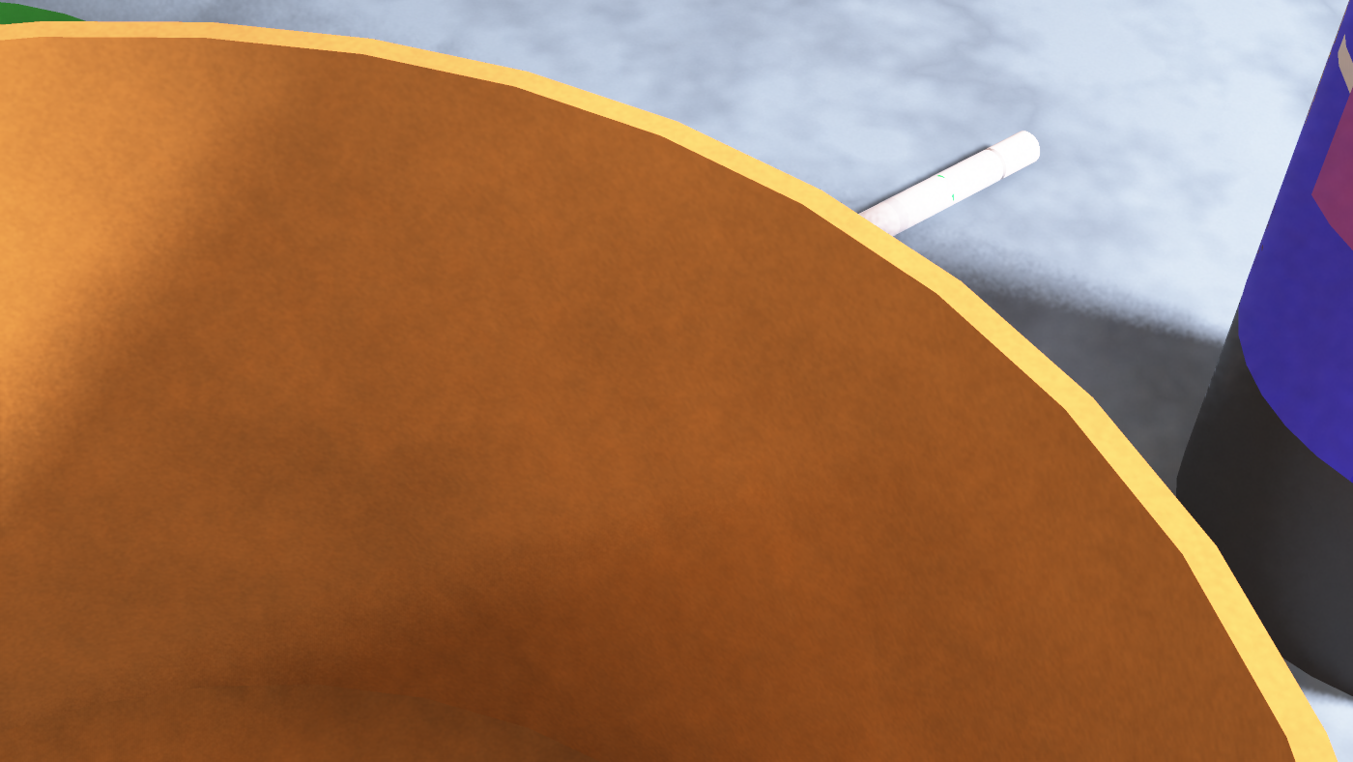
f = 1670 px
Pixel 436,202 — depth, in mm? Roughly is fine. 184 mm
How far is pixel 308,24 from me, looking through this camera, in mm? Roughly is fine. 385 mm
Need depth of pixel 845,41 from the camera. Measure in mm. Roughly is fine. 389 mm
Tell me how far into the scene pixel 1300,667 sits, measured from the camera. Measure in mm. Roughly is fine. 264 mm
Has pixel 509,666 got more than 300 mm of space between it and the camera? (Y/N) N
Camera-to-pixel 859,327 range, in mm? Roughly is fine. 160 mm
How far does pixel 469,754 lie from the point of view of this shot, in mm? Roughly is fine. 242 mm
